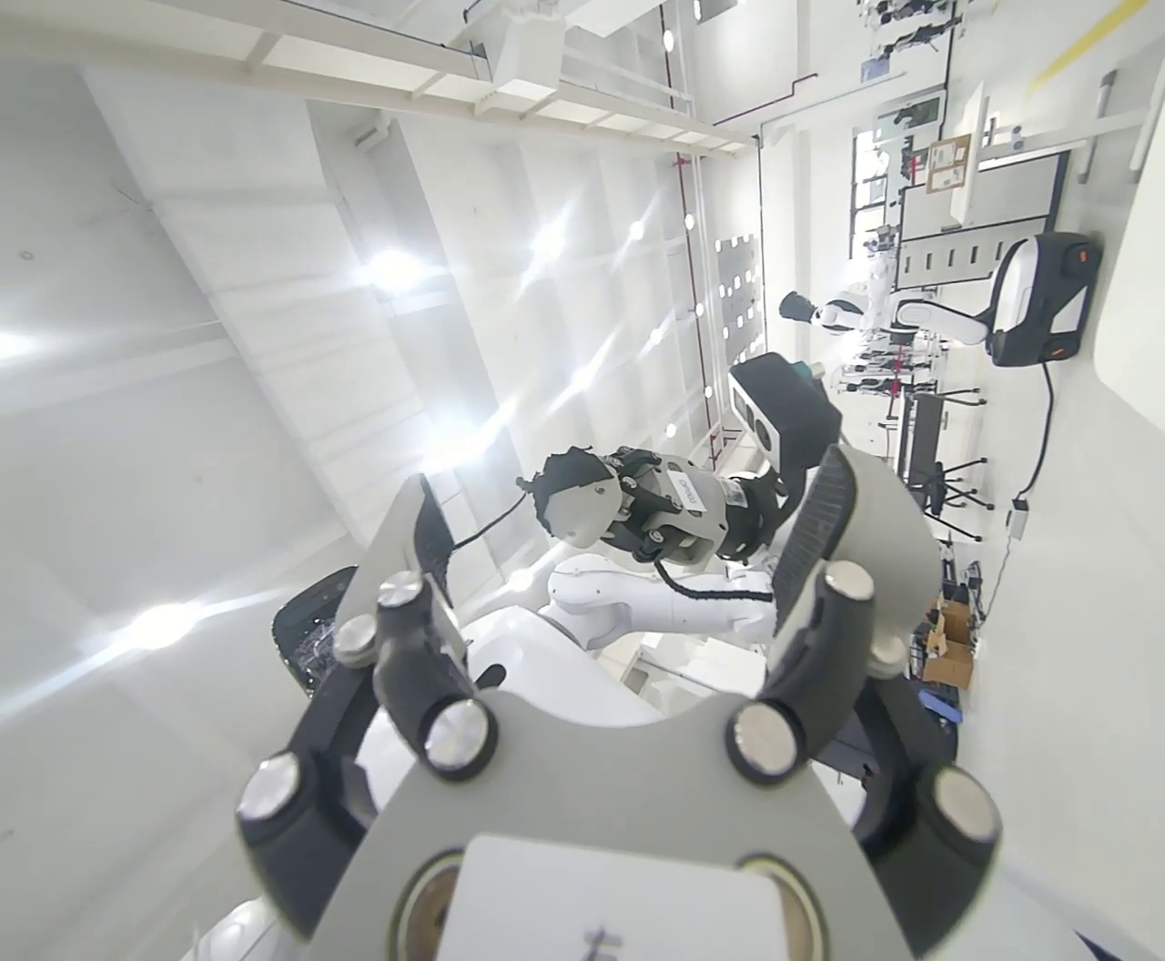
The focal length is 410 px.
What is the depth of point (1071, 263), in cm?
189.6
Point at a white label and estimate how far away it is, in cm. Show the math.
Position in the image: (523, 899)
Endpoints: (453, 898), (779, 898)
Span in the image = 779 - 453 = 326 px
Physical span ≈ 3.6 cm
Depth = focal length * physical span / span in the image = 410 * 3.6 / 326 = 4.5 cm
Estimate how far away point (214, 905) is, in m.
3.502
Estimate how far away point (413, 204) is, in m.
4.568
